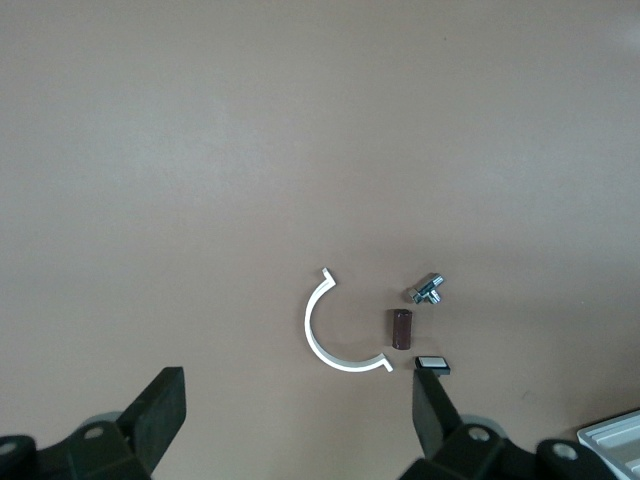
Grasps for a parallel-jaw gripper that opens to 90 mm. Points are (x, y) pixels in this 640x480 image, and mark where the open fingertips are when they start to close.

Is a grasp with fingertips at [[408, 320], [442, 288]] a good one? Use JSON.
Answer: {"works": false, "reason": "blocked"}

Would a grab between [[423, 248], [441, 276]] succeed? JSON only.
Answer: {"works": false, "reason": "finger_hits_object"}

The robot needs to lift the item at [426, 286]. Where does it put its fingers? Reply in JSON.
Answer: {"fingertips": [[418, 277], [438, 304]]}

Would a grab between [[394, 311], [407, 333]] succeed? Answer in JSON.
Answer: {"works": false, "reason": "finger_hits_object"}

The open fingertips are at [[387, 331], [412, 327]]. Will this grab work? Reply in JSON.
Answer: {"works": true}

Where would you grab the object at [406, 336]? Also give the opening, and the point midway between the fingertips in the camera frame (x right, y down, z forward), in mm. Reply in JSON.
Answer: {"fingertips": [[386, 327], [415, 328]], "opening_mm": 49, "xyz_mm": [129, 139, 645]}

